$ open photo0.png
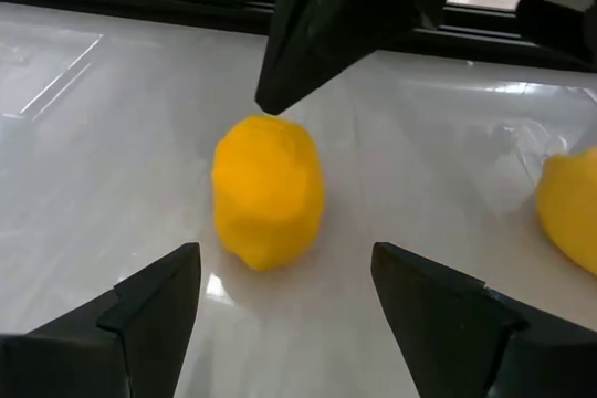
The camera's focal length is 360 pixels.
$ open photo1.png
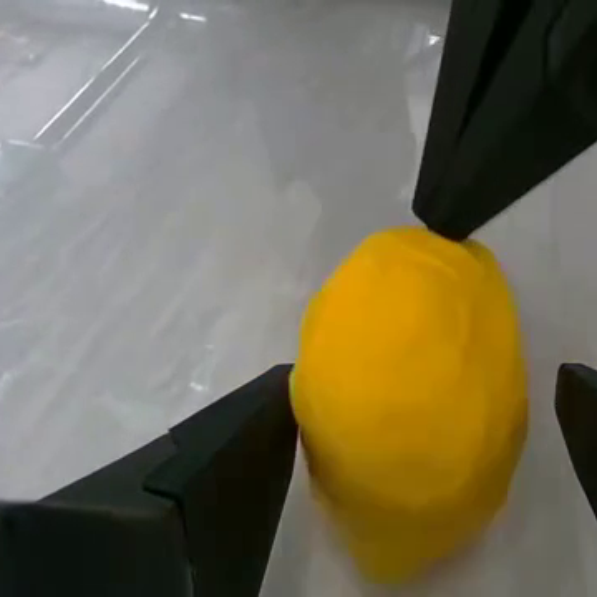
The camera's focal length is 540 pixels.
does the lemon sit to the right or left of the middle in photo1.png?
Right

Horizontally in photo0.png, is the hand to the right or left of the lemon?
Left

